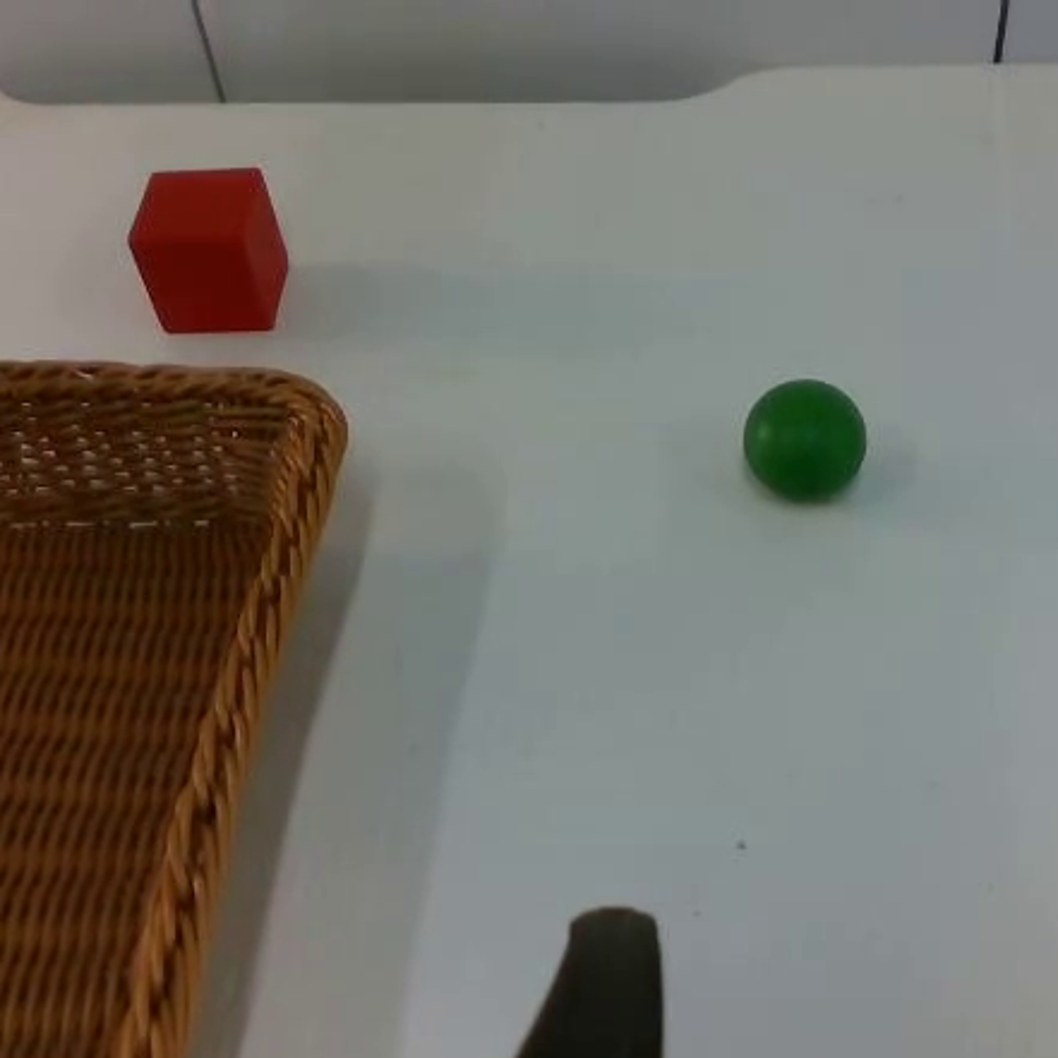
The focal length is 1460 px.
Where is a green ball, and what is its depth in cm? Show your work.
Pixel: (802, 437)
Endpoints: (742, 441), (867, 441)
Apparent size = 867 - 742 = 125 px
True size ≈ 4.4 cm
Depth = focal length × true size / apparent size = 1460 × 4.4 / 125 = 51.4 cm
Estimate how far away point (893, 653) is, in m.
0.491
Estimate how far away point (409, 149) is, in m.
0.712
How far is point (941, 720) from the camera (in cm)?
47.2
